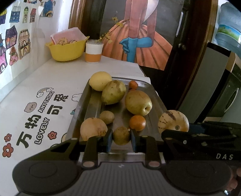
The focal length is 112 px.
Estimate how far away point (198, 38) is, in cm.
59.2
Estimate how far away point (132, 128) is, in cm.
21.1
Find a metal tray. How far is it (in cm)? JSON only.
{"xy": [156, 96], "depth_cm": 30.9}
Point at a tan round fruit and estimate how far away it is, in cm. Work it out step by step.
Pixel: (93, 128)
Endpoints: (79, 131), (105, 124)
Size in pixels = √((105 − 79)² + (131 − 124)²) = 27 px
Real size ≈ 4.3 cm
Distance = focal length × real size / size in pixels = 112 × 4.3 / 27 = 17.8 cm
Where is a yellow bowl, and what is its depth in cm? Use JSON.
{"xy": [66, 49], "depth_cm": 39.0}
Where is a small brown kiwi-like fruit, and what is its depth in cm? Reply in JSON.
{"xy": [121, 135], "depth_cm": 13.4}
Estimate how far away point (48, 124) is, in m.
0.185
